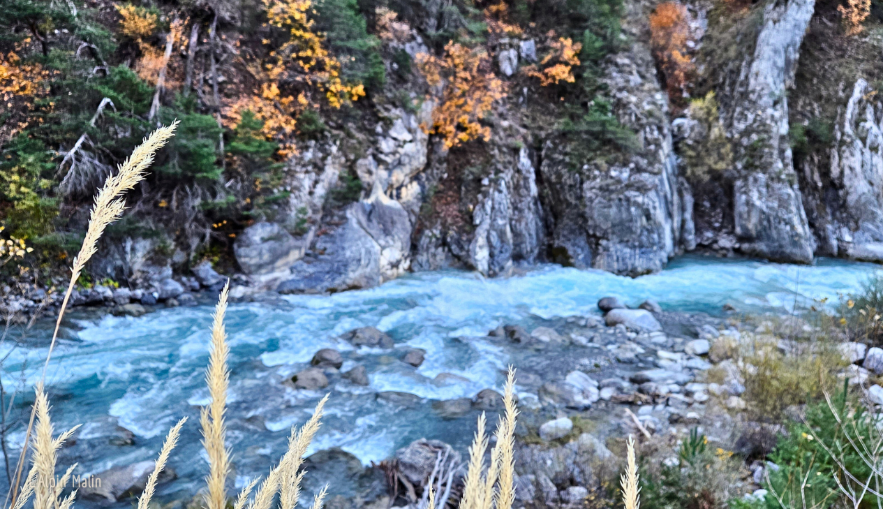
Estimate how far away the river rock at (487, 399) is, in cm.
546.9
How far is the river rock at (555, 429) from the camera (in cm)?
460.5
